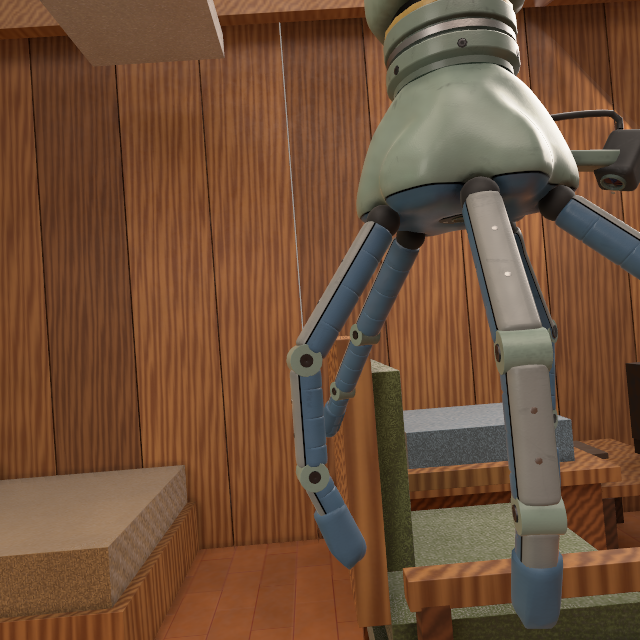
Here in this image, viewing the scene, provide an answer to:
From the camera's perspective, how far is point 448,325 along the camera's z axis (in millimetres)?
3076

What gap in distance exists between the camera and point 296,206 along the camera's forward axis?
307.3 centimetres

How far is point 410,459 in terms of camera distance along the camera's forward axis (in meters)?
2.19

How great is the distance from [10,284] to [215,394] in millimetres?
1371

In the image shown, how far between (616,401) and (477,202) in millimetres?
3422

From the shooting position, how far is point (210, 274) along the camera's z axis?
305.0 centimetres

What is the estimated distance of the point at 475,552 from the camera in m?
1.37

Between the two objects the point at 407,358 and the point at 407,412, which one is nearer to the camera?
the point at 407,412

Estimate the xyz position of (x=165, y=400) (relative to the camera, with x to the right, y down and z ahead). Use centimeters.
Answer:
(-91.3, 47.6, 302.5)

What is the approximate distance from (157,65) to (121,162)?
24.57 inches

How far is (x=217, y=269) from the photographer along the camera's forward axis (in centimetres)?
305.2

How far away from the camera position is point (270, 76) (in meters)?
3.09

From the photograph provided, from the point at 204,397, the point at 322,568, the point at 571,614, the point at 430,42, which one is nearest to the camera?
the point at 430,42

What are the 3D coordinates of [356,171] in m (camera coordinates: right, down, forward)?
(0.220, -0.896, 3.087)

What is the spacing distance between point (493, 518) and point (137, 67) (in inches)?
120.77

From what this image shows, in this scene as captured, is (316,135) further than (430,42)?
Yes

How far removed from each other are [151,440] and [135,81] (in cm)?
214.4

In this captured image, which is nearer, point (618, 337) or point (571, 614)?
point (571, 614)

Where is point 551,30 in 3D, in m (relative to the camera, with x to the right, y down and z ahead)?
(1.419, -1.775, 3.139)

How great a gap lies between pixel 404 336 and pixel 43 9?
277.1cm

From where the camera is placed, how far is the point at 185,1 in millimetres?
2261

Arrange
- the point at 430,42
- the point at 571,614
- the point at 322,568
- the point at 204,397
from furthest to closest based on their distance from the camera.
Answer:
1. the point at 204,397
2. the point at 322,568
3. the point at 571,614
4. the point at 430,42

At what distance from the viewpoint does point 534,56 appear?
313.2 cm
